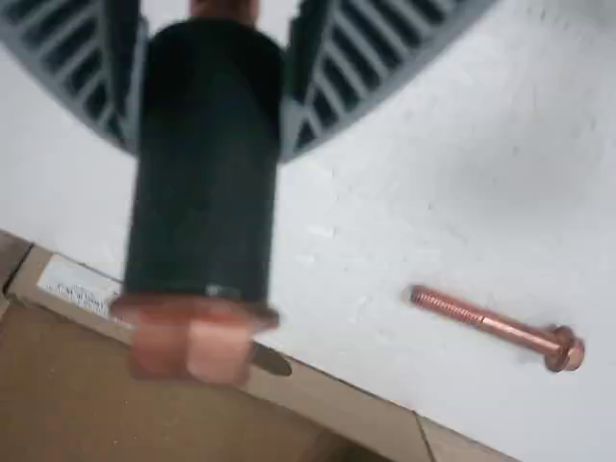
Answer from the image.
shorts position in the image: not found
pixel 260,146 to the sleeve seen at 206,163 straight line: 1.6 centimetres
pixel 223,334 depth: 9.7 centimetres
